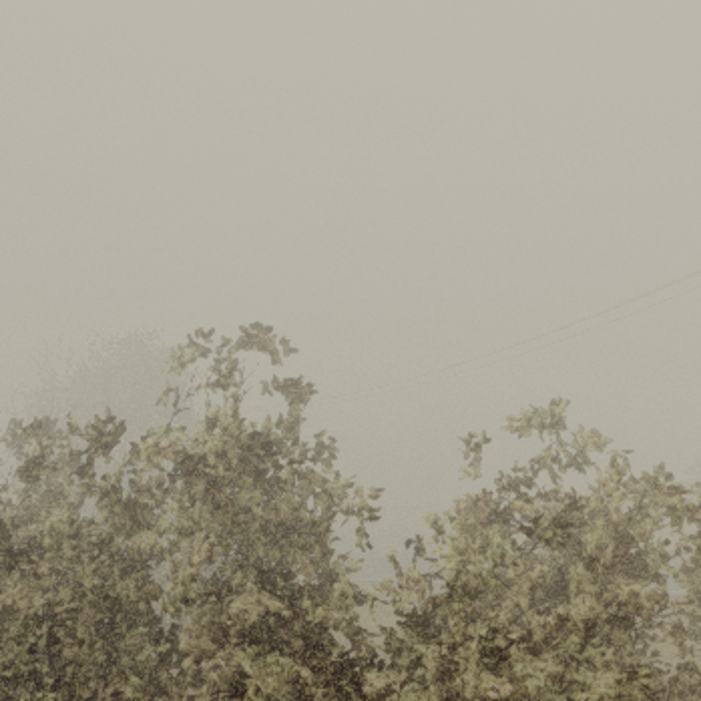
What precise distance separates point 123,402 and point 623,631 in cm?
2842

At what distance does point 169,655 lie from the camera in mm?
8419

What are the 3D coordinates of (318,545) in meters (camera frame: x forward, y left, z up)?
(8.77, 0.52, -2.70)

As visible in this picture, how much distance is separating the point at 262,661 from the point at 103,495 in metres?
3.13

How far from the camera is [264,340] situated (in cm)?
988

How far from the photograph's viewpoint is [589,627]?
6.84 metres

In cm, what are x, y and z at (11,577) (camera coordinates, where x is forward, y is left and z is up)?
(706, 405, -273)

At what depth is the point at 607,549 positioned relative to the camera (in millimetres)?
7268

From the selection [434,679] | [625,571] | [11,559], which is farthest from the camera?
[625,571]

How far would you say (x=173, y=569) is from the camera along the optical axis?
27.3 ft

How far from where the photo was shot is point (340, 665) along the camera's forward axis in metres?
7.29

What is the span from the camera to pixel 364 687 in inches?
279

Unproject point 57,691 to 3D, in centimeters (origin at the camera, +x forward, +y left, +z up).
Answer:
(716, 352, -409)

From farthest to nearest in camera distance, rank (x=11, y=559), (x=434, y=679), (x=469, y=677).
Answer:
(x=11, y=559), (x=434, y=679), (x=469, y=677)

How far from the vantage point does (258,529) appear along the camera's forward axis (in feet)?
28.7

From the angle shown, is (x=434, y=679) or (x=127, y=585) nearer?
(x=434, y=679)

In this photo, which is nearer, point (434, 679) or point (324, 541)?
point (434, 679)

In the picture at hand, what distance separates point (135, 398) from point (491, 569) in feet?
89.3

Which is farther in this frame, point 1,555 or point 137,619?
point 137,619

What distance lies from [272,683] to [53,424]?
838 cm

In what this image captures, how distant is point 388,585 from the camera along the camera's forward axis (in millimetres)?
8639

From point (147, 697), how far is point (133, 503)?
2511 mm
